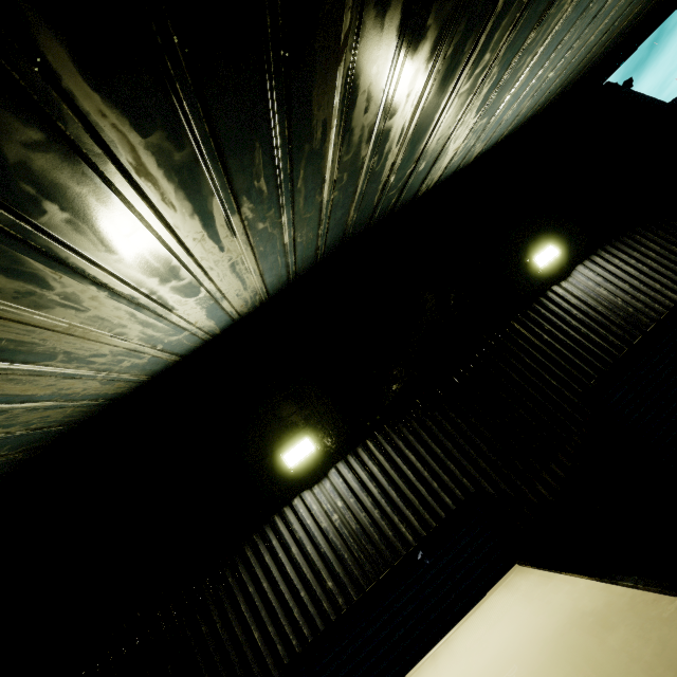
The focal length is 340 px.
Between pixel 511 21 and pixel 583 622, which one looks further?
pixel 511 21

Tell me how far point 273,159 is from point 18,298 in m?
1.72

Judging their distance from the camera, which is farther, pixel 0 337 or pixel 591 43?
pixel 591 43

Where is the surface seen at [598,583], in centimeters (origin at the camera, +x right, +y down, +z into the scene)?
(165, 155, 215)

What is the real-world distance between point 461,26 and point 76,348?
3.76m

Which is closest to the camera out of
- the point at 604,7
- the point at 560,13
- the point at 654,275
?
the point at 560,13

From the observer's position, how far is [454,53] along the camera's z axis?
103 inches

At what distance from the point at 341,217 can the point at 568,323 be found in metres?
3.86

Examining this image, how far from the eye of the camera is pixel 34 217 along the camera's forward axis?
1.55 metres

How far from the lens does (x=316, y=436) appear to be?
4.91 meters

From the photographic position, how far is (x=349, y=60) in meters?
1.98

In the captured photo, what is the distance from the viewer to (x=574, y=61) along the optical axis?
15.5 ft

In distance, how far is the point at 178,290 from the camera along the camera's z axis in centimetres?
299

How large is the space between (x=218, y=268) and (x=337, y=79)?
179 cm

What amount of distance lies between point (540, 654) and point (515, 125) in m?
6.65

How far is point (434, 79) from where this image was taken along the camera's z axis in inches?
108

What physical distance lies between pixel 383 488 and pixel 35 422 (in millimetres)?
3967

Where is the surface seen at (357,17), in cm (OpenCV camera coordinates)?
(10, -166, 175)

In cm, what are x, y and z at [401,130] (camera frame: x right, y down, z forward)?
(58, -192, 313)

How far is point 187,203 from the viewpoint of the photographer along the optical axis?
2.12 metres

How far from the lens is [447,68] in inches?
108

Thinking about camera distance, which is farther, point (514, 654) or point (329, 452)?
point (329, 452)

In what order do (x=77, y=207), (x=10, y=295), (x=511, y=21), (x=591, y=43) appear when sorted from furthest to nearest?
(x=591, y=43)
(x=511, y=21)
(x=10, y=295)
(x=77, y=207)
